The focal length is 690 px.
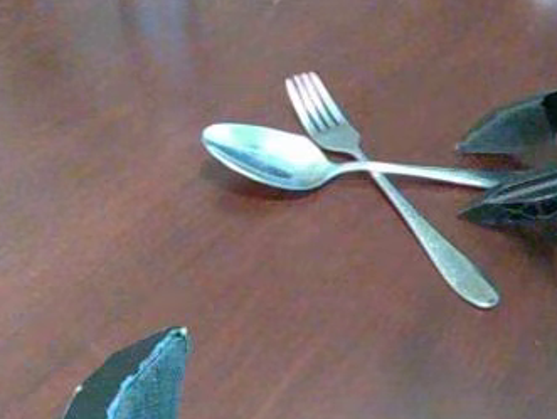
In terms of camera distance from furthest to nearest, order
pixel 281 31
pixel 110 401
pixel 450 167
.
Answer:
pixel 281 31 > pixel 450 167 > pixel 110 401

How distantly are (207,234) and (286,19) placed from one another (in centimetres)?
19.1

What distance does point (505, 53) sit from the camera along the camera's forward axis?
1.376 ft

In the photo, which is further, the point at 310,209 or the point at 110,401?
the point at 310,209

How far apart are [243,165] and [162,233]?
50mm

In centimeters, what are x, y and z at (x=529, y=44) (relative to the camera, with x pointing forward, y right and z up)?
(42.5, 15.9, 10.5)

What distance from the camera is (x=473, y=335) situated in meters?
0.274

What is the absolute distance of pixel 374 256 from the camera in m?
0.306

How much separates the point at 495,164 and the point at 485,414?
5.78 inches

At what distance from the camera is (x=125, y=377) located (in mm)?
88

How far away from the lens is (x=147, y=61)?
0.416m

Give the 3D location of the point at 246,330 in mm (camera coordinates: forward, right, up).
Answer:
(280, -13, -51)

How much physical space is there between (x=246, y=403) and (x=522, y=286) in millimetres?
132

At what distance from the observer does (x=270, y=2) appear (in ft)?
1.516

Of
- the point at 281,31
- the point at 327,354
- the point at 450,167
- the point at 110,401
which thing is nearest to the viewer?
the point at 110,401

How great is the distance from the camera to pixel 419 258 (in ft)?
1.000

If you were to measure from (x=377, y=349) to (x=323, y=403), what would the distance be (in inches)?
1.32

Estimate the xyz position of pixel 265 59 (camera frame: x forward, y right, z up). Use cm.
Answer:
(41.6, -0.8, 9.0)

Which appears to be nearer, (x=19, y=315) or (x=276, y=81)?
(x=19, y=315)

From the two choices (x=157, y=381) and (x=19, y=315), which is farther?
(x=19, y=315)

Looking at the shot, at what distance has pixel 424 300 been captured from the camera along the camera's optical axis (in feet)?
0.945

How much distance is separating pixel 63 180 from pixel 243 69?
0.127 m

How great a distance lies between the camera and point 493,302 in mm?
285
